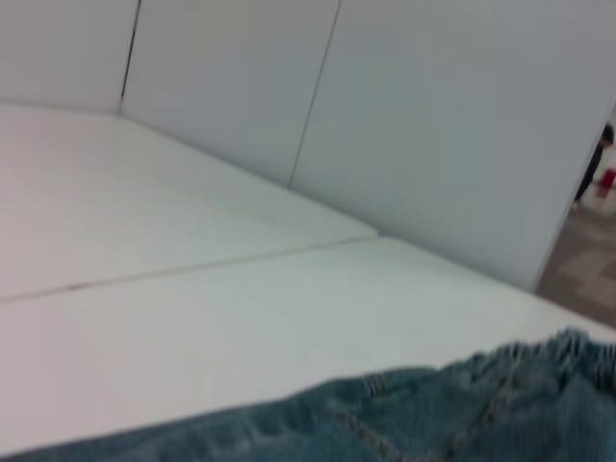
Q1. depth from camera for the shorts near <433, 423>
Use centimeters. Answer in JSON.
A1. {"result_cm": 33.6}

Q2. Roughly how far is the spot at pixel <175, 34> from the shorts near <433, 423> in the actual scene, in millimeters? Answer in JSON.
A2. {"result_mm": 879}

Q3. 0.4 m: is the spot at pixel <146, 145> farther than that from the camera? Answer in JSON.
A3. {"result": true}

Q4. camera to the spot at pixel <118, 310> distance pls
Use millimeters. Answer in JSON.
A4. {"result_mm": 398}

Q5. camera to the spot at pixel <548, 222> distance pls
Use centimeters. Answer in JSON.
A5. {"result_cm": 72.0}

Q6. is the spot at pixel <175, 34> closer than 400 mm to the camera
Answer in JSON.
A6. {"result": false}

